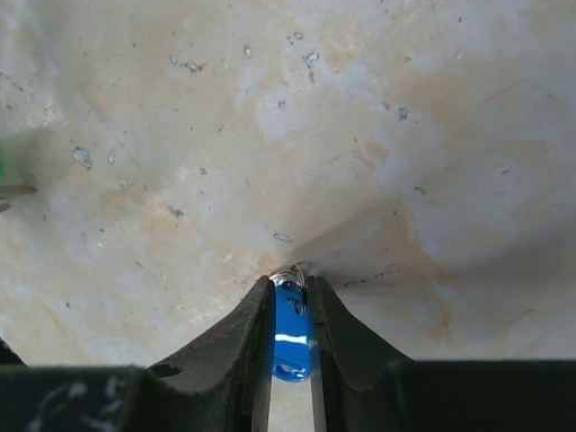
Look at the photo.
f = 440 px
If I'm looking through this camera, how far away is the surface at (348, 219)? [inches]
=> 5.4 in
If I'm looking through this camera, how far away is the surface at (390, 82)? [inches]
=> 4.5 in
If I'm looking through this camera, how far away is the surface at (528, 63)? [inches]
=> 3.9 in
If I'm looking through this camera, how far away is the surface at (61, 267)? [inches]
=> 8.3 in
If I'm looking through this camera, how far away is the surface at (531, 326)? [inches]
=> 5.0 in
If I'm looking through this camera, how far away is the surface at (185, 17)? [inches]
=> 5.0 in
